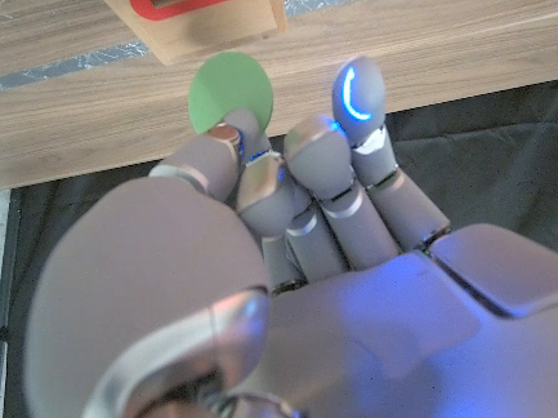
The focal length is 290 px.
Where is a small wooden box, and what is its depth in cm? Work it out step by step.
Position in the image: (195, 9)
Opposite edges: (119, 15), (284, 15)
Span in pixels = 284 − 119 = 165 px
Physical span ≈ 9.1 cm
Depth = focal length × physical span / span in pixels = 290 × 9.1 / 165 = 16.0 cm
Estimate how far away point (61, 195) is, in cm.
60.3
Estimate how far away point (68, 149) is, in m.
0.441
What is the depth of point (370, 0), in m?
0.286
